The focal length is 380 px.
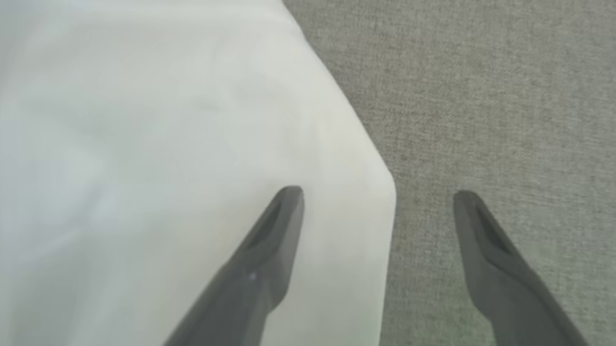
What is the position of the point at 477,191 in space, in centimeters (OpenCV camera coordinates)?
(5.3, 0.6, 11.3)

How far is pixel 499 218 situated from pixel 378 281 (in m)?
0.042

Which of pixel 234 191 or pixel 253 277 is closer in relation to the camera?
pixel 253 277

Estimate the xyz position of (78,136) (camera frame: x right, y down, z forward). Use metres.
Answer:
(-0.066, -0.011, 0.121)

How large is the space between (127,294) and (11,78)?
0.074m

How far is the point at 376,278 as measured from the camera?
0.112 meters

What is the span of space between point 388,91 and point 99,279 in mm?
100

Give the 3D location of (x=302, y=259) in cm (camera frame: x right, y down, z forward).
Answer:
(-0.1, 2.5, 11.3)

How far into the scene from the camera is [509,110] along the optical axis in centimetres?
11.6

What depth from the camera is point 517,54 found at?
0.119 metres

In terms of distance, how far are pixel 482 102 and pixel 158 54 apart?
0.104 meters

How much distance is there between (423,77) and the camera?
121 mm

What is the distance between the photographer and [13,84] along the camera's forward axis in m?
0.124

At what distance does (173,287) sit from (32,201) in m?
0.047

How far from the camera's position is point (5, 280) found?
0.115 metres

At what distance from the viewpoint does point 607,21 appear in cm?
12.0

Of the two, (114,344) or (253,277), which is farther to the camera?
(114,344)

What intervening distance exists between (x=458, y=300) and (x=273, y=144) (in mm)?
72

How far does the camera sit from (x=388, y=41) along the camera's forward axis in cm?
12.4

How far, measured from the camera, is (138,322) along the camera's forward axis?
0.363ft

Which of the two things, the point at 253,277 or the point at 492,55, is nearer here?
the point at 253,277
